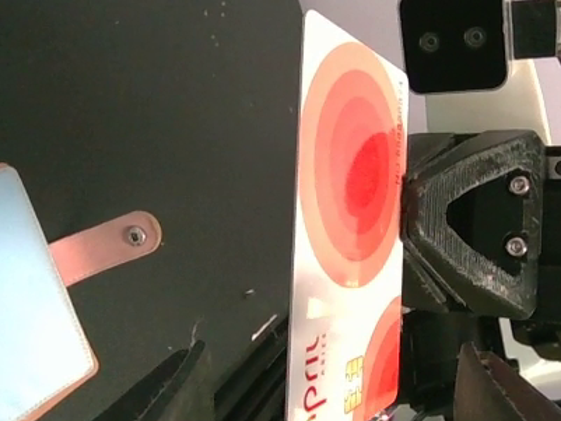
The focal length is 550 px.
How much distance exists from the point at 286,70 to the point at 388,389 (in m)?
0.483

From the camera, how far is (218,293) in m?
0.378

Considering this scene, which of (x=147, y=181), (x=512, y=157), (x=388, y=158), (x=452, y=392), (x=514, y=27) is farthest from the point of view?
(x=452, y=392)

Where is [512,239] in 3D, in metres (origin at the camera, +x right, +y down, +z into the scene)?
(0.075, 0.010, 0.172)

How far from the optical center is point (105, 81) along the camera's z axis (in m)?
0.326

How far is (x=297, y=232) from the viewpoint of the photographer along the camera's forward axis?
0.098 meters

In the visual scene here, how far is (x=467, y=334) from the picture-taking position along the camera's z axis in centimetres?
41.9

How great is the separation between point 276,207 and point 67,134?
0.728 ft

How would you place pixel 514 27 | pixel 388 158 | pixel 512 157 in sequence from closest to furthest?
pixel 388 158 < pixel 512 157 < pixel 514 27

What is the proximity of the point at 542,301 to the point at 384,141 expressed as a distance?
0.313 ft

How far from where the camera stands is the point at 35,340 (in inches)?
9.26

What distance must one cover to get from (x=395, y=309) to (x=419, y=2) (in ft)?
0.431

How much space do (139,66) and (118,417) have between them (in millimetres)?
319

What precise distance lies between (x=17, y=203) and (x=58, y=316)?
0.051 metres

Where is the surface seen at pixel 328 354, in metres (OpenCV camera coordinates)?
(0.010, 0.028, 0.109)

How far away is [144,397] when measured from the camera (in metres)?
0.075

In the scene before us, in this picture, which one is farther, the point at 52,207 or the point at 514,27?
the point at 52,207

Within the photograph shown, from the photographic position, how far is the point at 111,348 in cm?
28.4

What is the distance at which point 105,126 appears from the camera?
0.317 metres

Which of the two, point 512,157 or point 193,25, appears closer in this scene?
point 512,157

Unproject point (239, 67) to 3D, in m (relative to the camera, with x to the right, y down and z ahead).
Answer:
(-0.035, -0.126, 0.486)

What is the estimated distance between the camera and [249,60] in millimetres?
507

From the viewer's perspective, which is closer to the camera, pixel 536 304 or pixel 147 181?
pixel 536 304
